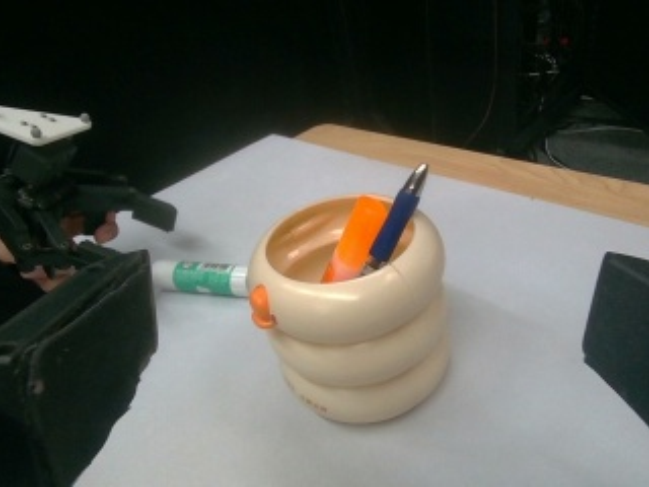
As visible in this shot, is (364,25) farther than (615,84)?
No

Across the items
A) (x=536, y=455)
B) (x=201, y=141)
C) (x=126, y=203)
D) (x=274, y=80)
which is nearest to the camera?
(x=536, y=455)

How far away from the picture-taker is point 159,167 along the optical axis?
1061 millimetres

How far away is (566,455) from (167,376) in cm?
24.6

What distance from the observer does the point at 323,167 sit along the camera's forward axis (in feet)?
1.739

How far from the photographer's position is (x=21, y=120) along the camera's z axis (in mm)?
325

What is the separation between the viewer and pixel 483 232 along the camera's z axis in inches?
14.39

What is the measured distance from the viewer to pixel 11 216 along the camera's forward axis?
12.55 inches

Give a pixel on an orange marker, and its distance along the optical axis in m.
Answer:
(351, 238), 0.243 m

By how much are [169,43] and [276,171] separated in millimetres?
681

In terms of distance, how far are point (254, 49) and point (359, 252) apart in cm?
118.1

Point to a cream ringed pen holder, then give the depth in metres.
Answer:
(351, 313), 0.193 metres

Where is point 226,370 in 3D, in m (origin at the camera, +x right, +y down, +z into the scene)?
(-0.067, 0.086, 0.300)

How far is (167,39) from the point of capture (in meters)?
1.021

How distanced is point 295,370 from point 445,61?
55.48 inches

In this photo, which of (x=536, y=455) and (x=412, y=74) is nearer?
(x=536, y=455)

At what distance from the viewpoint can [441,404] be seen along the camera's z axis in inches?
9.69

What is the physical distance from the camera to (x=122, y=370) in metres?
0.076

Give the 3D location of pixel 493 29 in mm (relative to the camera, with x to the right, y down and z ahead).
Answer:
(503, -636, 1302)

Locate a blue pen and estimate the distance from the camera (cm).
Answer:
(400, 216), 22.2 cm
